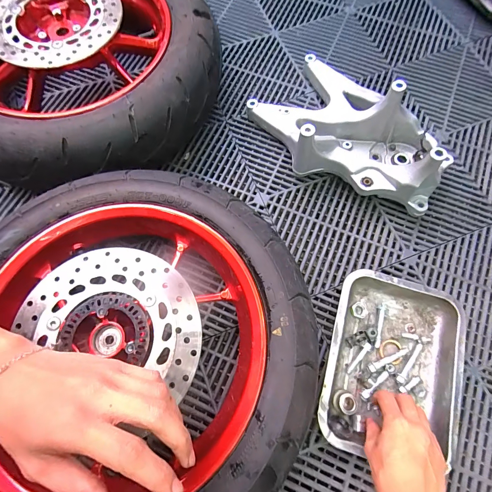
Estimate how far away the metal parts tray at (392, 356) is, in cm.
44.4
